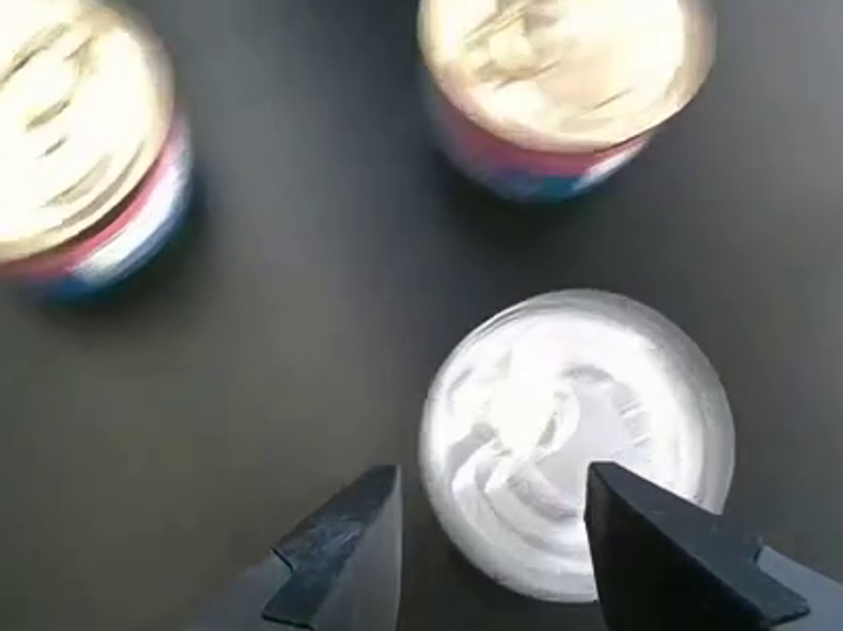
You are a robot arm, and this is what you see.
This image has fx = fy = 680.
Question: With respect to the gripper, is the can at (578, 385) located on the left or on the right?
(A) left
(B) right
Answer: B

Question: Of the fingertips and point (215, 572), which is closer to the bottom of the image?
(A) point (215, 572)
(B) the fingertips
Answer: A

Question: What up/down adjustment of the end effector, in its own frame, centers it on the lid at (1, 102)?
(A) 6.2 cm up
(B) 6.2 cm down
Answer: A

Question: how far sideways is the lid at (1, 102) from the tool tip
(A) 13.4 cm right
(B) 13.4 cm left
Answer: B

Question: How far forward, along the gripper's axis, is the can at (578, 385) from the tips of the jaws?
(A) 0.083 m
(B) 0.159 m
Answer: A

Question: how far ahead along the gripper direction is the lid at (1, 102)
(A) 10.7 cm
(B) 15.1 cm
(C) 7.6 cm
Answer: A

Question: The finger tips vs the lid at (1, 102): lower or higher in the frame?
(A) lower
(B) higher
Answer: A

